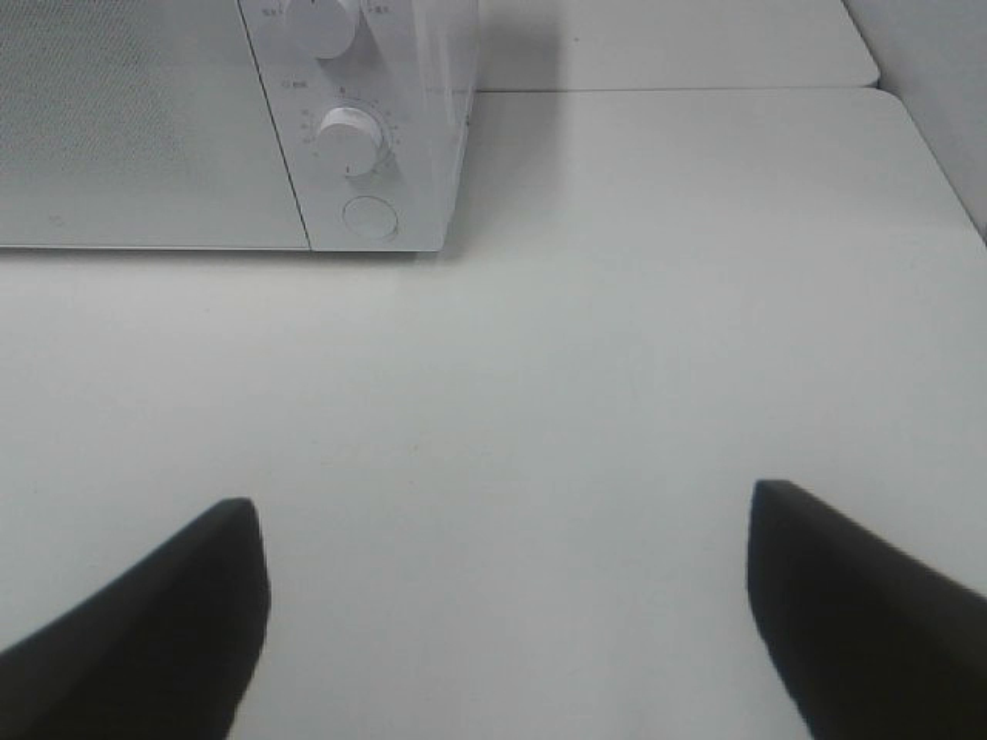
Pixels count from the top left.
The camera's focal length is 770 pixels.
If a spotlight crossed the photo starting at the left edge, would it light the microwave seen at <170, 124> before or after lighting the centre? before
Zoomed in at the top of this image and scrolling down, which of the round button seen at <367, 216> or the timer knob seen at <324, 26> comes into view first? the timer knob
